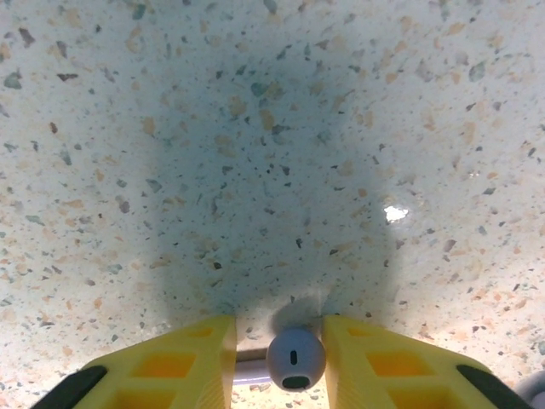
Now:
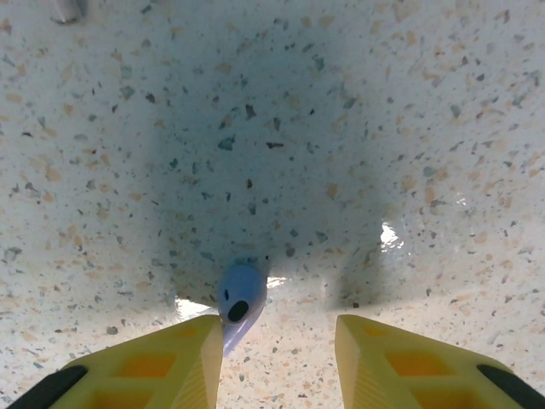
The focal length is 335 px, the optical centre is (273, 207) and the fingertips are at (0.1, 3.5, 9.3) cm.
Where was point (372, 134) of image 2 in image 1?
[176, 48]
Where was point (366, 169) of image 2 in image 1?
[181, 94]
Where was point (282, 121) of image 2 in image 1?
[67, 45]
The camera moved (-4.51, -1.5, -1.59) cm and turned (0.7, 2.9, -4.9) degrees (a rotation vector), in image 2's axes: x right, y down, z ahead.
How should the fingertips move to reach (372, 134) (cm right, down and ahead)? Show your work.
In image 1: (176, 48)
Lens distortion: small
Corrected for the turn = (176, 48) rotated by (-0.7, -2.9, 4.9) degrees = (172, 42)
Shift in x = 172 - 372 = -200 px
Pixels from centre = 172 - 273 = -101 px
Depth = (focal length · move right - pixels from centre · move ahead) / shift = (335 · (-4.51) - (-101) · (-1.59)) / (-200) = (-1510.85 - 160.59) / (-200) = -1671.44 / (-200) = 8.4 cm
Right of the camera = (x - centre x) · depth / focal length = (372 - 273) · 8.4 / 335 = 2.5 cm
Down from the camera = (y - centre y) · depth / focal length = (134 - 207) · 8.4 / 335 = -1.8 cm
Offset = (right, down, depth) - fingertips = (2.5, -1.8, 8.4) - (0.1, 3.5, 9.3) = (2.4, -5.3, -0.9) cm
Is that point where the fingertips would close? no
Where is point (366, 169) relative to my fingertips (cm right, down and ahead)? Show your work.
In image 1: (181, 94)
Lens distortion: small
Corrected for the turn = (181, 94) rotated by (-0.7, -2.9, 4.9) degrees = (173, 89)
Shift in x = 173 - 366 = -193 px
Pixels from centre = 173 - 273 = -100 px
Depth = (focal length · move right - pixels from centre · move ahead) / shift = (335 · (-4.51) - (-100) · (-1.59)) / (-193) = (-1510.85 - 159) / (-193) = -1669.85 / (-193) = 8.7 cm
Right of the camera = (x - centre x) · depth / focal length = (366 - 273) · 8.7 / 335 = 2.4 cm
Down from the camera = (y - centre y) · depth / focal length = (169 - 207) · 8.7 / 335 = -1.0 cm
Offset = (right, down, depth) - fingertips = (2.4, -1.0, 8.7) - (0.1, 3.5, 9.3) = (2.3, -4.5, -0.6) cm
Is that point where the fingertips would close? no
